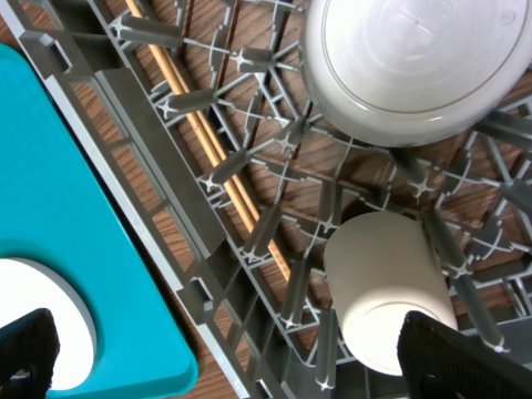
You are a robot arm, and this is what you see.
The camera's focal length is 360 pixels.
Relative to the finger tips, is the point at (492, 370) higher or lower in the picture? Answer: Lower
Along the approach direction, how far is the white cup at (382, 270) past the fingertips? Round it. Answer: 9 centimeters
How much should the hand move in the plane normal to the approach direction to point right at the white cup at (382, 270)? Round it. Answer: Right by 8 centimeters, down by 4 centimeters
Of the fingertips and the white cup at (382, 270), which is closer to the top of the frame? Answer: The white cup at (382, 270)
